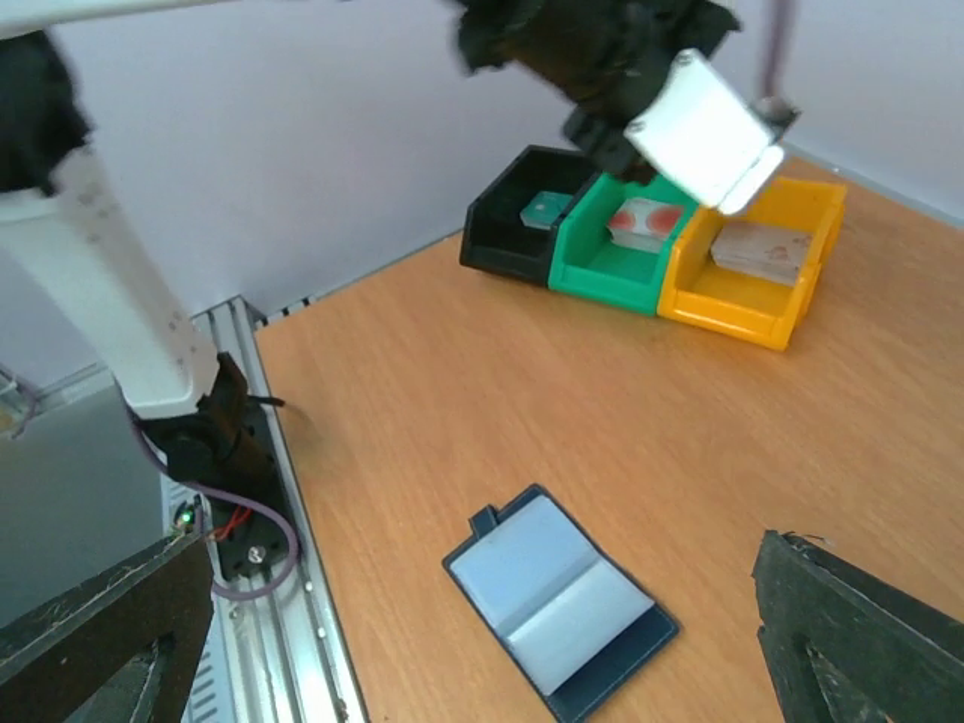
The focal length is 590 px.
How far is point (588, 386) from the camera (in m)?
0.569
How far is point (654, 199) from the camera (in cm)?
68.8
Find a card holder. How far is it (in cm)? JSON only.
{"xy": [577, 624], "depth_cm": 41.0}
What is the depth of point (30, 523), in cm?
60.9
